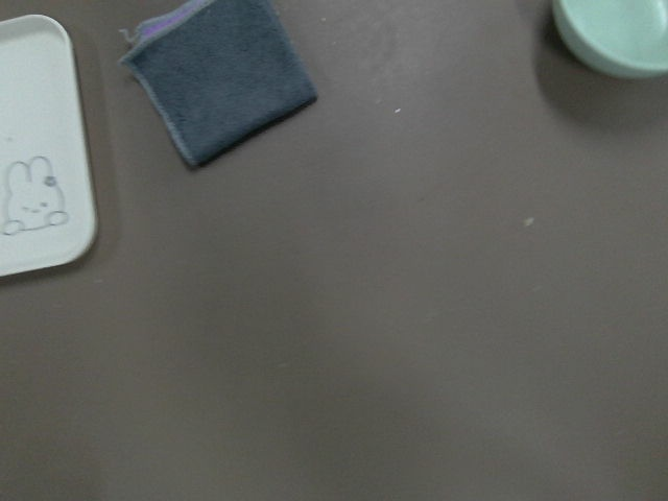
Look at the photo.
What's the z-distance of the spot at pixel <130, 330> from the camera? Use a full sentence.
The distance between the camera and the spot at pixel <130, 330> comes out to 402 mm.
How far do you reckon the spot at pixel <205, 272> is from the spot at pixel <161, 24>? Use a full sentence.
Between the spot at pixel <205, 272> and the spot at pixel <161, 24>, the distance is 215 mm.
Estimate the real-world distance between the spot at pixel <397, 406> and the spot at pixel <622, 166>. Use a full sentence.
The spot at pixel <397, 406> and the spot at pixel <622, 166> are 259 mm apart.
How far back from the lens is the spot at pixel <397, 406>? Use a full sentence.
From the viewpoint of this photo, the spot at pixel <397, 406> is 381 mm away.
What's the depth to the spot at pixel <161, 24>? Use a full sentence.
The distance between the lens and the spot at pixel <161, 24> is 410 mm.
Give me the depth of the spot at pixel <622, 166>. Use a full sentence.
Measured from the camera, the spot at pixel <622, 166> is 379 mm away.
